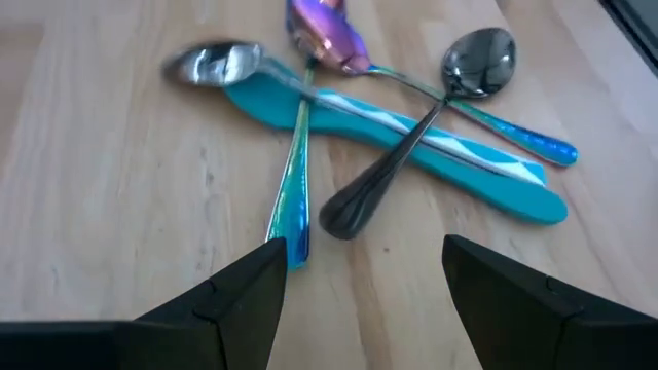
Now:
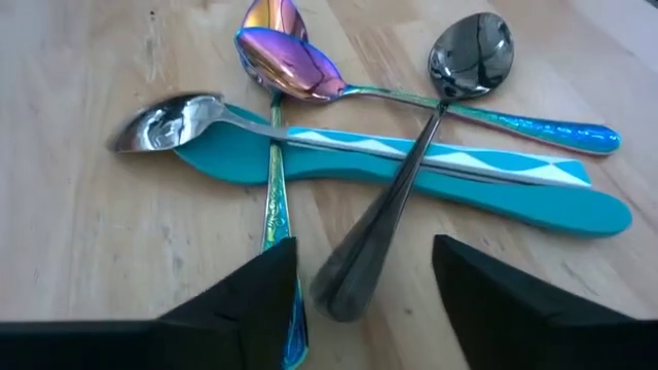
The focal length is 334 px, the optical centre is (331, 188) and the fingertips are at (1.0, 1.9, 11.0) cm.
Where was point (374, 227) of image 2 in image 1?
[374, 179]
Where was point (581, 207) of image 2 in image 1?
[533, 199]
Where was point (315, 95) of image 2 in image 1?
[346, 66]
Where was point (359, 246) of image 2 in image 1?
[358, 192]
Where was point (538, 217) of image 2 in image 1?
[499, 200]
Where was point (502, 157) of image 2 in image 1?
[483, 149]
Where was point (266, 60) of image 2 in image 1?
[310, 27]
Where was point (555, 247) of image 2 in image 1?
[507, 225]
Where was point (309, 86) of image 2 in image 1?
[342, 58]
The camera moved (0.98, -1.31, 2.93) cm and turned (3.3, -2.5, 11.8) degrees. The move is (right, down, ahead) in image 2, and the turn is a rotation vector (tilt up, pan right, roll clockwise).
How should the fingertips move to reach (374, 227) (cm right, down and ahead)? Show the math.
Match in image 1: (374, 179)
Lens distortion: small
Corrected for the turn = (374, 179) rotated by (-3.3, 2.5, -11.8) degrees = (388, 188)
Disparity in y = 188 − 227 = -39 px
Pixels from centre = 188 − 188 = 0 px
Depth = (focal length × move down − pixels from centre × move ahead) ÷ disparity = (334 × (-1.31) − 0 × 2.93) ÷ (-39) = (-437.54 − 0) ÷ (-39) = -437.54 ÷ (-39) = 11.2 cm
Right of the camera = (x − centre x) × depth ÷ focal length = (374 − 331) × 11.2 ÷ 334 = 1.4 cm
Down from the camera = (y − centre y) × depth ÷ focal length = (227 − 188) × 11.2 ÷ 334 = 1.3 cm
Offset = (right, down, depth) − fingertips = (1.4, 1.3, 11.2) − (1.0, 1.9, 11.0) = (0.4, -0.6, 0.2) cm
Is that point where the fingertips would close? yes
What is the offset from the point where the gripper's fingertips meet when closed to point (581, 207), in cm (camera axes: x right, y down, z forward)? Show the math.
Match in image 1: (533, 199)
Lens distortion: small
Corrected for the turn = (533, 199) rotated by (-3.3, 2.5, -11.8) degrees = (553, 174)
Disparity in y = 174 − 207 = -33 px
Pixels from centre = 174 − 188 = -14 px
Depth = (focal length × move down − pixels from centre × move ahead) ÷ disparity = (334 × (-1.31) − (-14) × 2.93) ÷ (-33) = (-437.54 − (-41.02)) ÷ (-33) = -396.52 ÷ (-33) = 12.0 cm
Right of the camera = (x − centre x) × depth ÷ focal length = (581 − 331) × 12.0 ÷ 334 = 9.0 cm
Down from the camera = (y − centre y) × depth ÷ focal length = (207 − 188) × 12.0 ÷ 334 = 0.7 cm
Offset = (right, down, depth) − fingertips = (9.0, 0.7, 12.0) − (1.0, 1.9, 11.0) = (8.0, -1.2, 1.0) cm
Is that point where the fingertips would close? no
